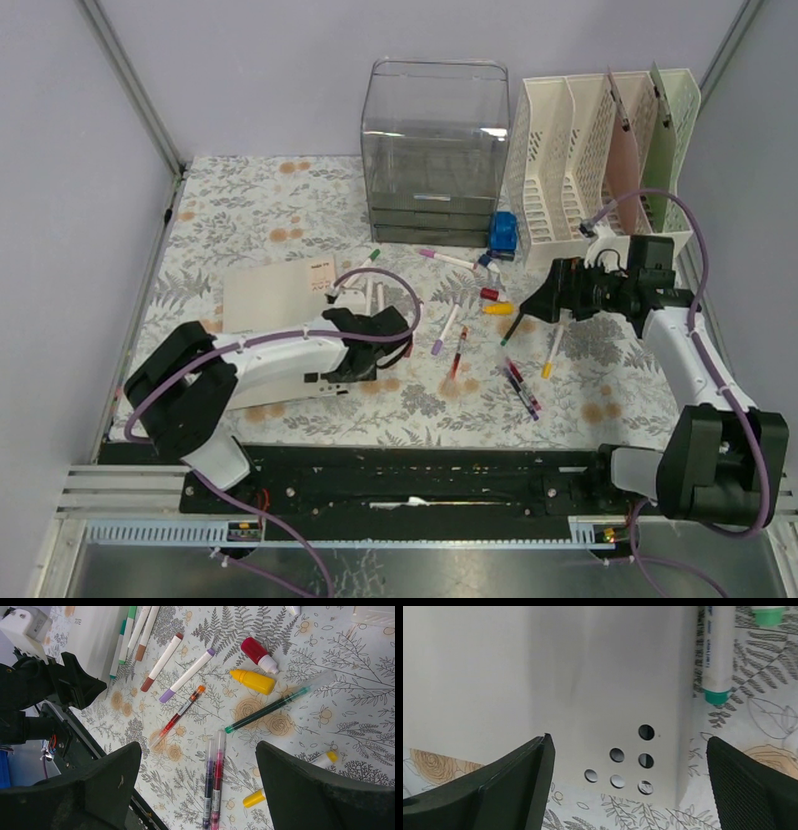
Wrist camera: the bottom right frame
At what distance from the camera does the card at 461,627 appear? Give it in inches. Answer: It's roughly 7.2 in from the lens.
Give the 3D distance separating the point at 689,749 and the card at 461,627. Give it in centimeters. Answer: That's roughly 13.9 cm.
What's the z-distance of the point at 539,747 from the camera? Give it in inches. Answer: It's 5.1 in away.
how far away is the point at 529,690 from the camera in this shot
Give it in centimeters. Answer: 17.4 cm.
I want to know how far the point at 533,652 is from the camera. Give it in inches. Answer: 6.5 in, roughly.
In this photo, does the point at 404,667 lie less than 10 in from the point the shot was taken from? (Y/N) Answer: Y
